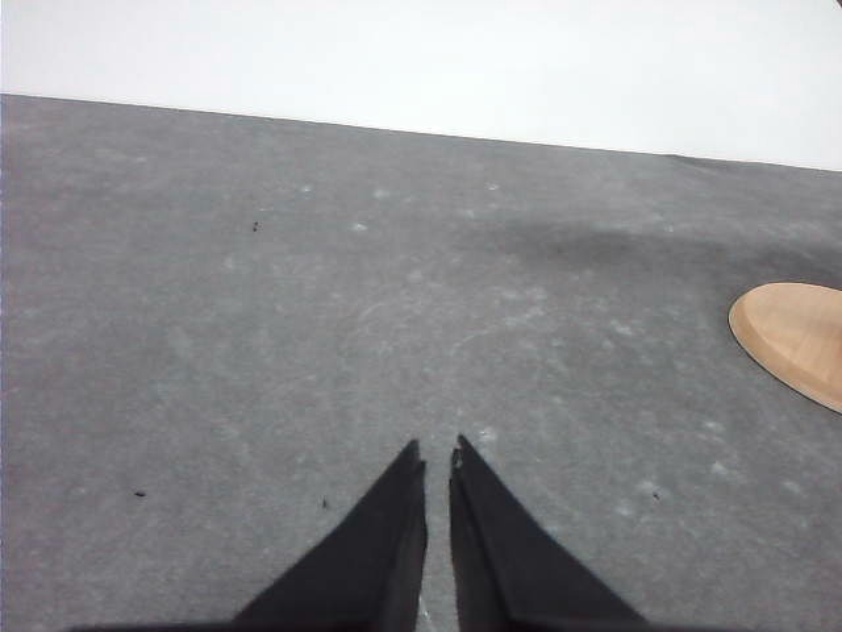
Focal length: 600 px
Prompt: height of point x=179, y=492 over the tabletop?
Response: 0.0 centimetres.

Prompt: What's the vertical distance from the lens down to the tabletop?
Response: 20.5 centimetres.

